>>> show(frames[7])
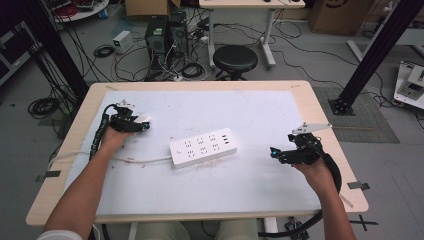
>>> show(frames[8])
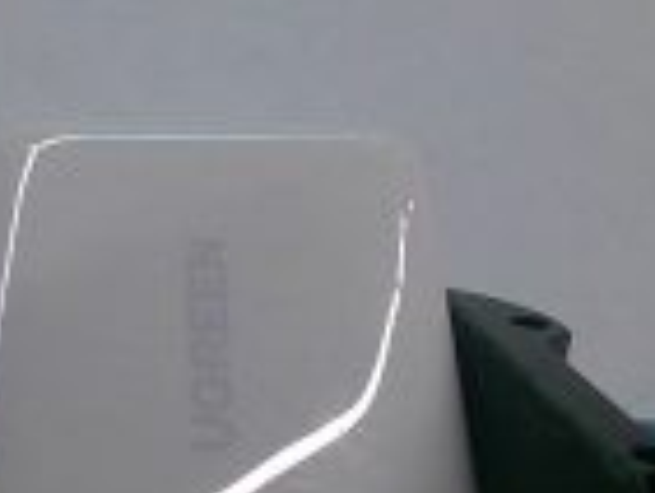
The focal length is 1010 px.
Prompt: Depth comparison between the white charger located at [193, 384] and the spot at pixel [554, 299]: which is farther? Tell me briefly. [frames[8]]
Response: The spot at pixel [554, 299] sits farther back.

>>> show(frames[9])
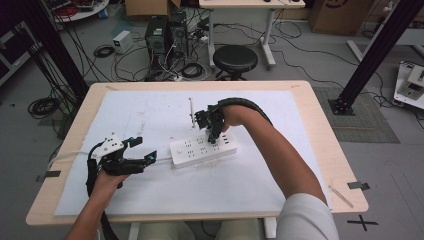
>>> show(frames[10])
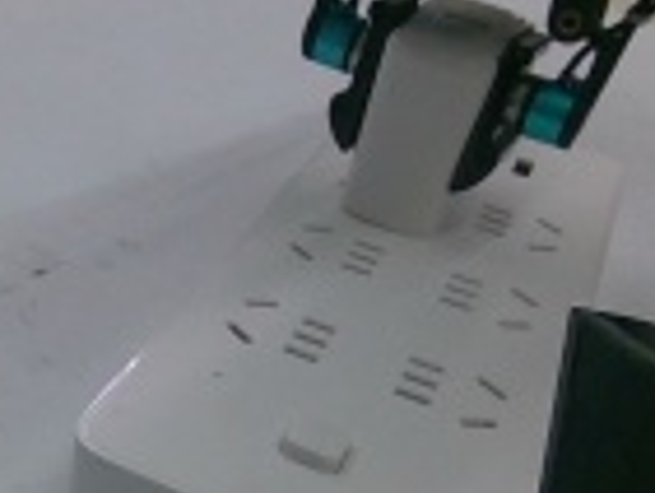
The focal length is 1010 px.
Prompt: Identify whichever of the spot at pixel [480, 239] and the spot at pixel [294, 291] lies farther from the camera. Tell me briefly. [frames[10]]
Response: The spot at pixel [480, 239] is further away.

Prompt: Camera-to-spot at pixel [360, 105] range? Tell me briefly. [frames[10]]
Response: Approximately 28.3 centimeters.

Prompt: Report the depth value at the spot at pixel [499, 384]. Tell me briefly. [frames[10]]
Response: 22.9 centimeters from the camera.

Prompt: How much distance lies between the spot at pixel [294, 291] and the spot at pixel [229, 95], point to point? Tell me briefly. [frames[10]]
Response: It comes to 19.7 centimeters.

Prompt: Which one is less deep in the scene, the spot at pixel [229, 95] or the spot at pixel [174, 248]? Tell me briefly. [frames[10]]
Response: The spot at pixel [174, 248], by the look of it.

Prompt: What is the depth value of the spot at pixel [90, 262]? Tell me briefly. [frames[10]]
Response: I'd estimate 29.3 centimeters.

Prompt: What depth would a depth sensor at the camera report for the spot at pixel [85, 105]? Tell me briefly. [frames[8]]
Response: It's about 13.2 centimeters away.

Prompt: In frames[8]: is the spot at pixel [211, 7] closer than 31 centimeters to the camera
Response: yes

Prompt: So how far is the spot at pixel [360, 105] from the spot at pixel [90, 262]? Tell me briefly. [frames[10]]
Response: ~8.8 centimeters

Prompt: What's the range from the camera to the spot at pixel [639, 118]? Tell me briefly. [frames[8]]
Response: Close to 15.0 centimeters.

